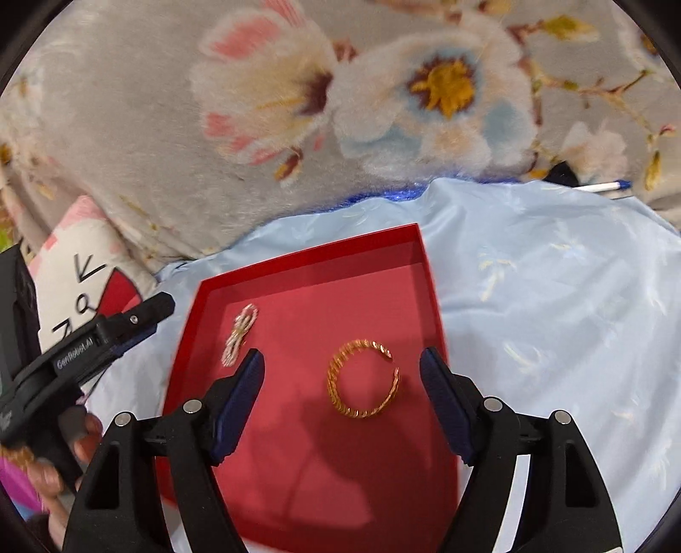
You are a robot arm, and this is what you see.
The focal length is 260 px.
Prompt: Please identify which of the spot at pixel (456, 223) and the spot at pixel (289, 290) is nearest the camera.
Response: the spot at pixel (456, 223)

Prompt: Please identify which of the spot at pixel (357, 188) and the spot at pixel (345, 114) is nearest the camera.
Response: the spot at pixel (345, 114)

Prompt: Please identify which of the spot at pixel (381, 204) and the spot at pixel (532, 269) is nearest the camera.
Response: the spot at pixel (532, 269)

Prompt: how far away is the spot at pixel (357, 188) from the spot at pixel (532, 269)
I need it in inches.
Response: approximately 8.7 in

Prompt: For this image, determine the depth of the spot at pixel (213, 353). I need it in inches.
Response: approximately 10.4 in

